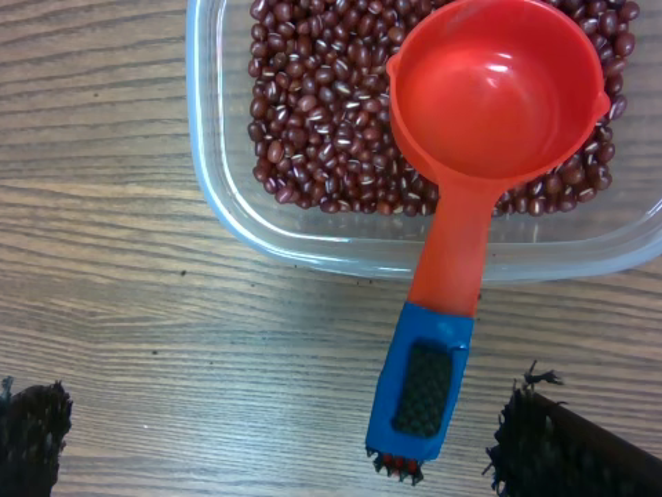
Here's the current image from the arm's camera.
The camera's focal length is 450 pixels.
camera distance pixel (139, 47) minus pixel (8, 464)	14.0 cm
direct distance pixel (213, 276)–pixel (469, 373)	13.8 cm
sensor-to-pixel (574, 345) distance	22.0 cm
